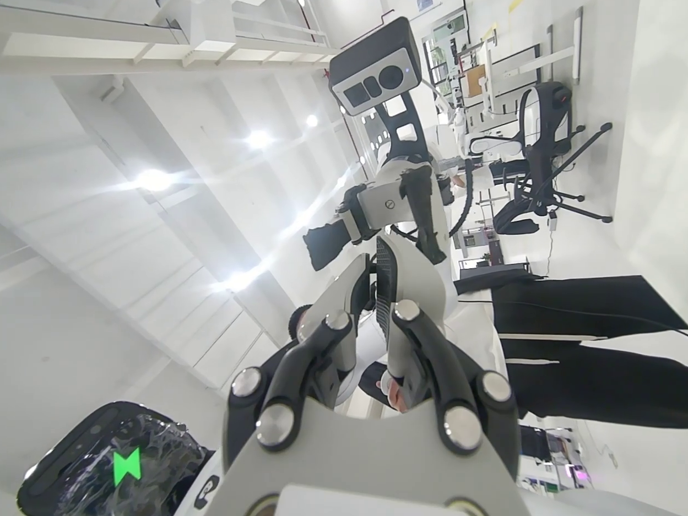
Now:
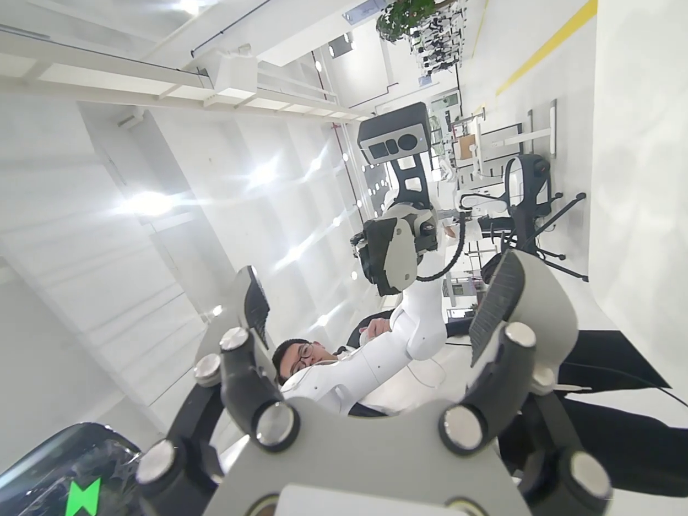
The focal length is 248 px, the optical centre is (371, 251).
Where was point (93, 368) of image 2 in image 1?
[137, 339]
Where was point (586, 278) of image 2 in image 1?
[608, 218]
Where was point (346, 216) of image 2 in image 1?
[350, 175]
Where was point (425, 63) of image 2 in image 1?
out of view
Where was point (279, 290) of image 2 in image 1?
[292, 256]
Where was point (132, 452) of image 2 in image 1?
[164, 423]
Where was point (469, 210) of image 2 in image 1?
[479, 155]
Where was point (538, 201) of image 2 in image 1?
[557, 137]
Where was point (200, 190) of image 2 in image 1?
[198, 163]
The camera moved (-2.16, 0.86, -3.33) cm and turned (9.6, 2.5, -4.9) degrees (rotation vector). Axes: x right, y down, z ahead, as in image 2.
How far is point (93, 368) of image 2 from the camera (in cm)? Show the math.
In image 1: (137, 339)
Lens distortion: small
Without the rotation = (137, 339) rotated by (-9.6, -2.5, 4.9) degrees = (88, 371)
Parallax in x = 88 − 93 = -5 px, too small to triangulate
Depth by eye ≈ 332.4 cm
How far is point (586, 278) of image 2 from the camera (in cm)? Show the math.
In image 1: (608, 218)
Lens distortion: small
Without the rotation = (608, 218) rotated by (-9.6, -2.5, 4.9) degrees = (588, 279)
Parallax in x = 588 − 586 = 2 px, too small to triangulate
Depth by eye ≈ 186.5 cm
